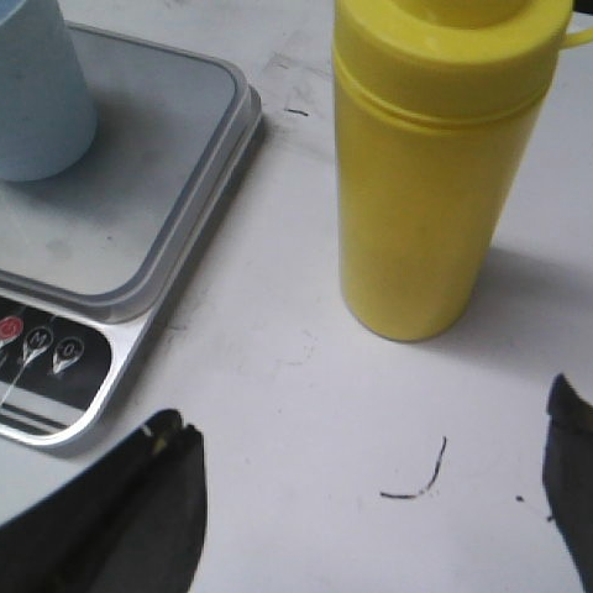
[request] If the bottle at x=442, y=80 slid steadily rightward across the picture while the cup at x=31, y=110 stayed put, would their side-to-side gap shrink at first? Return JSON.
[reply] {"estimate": "no"}
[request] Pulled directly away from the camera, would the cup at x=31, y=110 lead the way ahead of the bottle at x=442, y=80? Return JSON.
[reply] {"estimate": "yes"}
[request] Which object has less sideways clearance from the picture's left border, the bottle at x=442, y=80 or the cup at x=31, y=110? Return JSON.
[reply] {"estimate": "the cup"}
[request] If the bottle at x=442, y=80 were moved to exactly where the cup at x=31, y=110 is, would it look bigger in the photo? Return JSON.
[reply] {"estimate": "no"}
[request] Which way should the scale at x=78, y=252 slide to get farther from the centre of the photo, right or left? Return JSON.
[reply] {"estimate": "left"}
